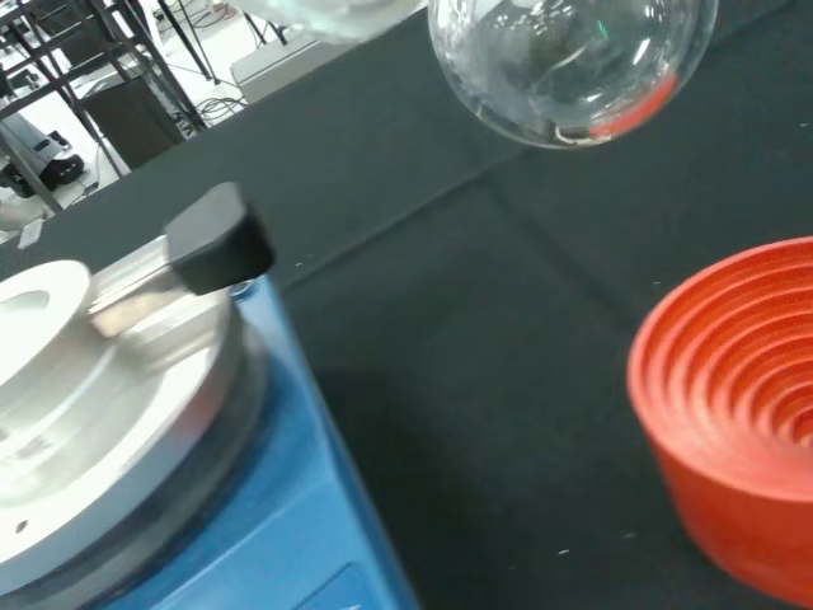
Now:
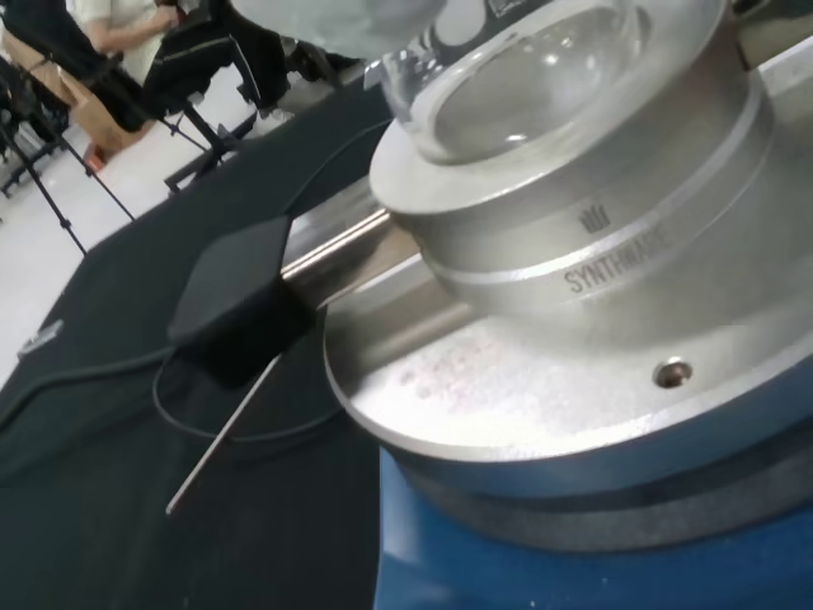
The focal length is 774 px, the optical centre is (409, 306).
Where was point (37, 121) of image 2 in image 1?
out of view
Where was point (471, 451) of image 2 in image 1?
out of view
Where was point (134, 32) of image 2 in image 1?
out of view
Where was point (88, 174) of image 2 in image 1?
out of view
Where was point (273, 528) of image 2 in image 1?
out of view
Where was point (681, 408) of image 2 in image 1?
[17, 546]
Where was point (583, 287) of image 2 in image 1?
out of view
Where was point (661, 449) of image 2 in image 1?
[10, 570]
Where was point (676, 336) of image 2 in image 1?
[32, 503]
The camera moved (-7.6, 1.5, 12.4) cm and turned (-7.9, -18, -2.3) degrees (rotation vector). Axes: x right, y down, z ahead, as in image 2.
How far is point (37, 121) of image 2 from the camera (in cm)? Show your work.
Same point in image 1: out of view, so can't triangulate
Depth by eye ≈ 524.2 cm
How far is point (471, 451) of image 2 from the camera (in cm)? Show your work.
Same point in image 1: out of view, so can't triangulate
Depth by eye ≈ 13.1 cm
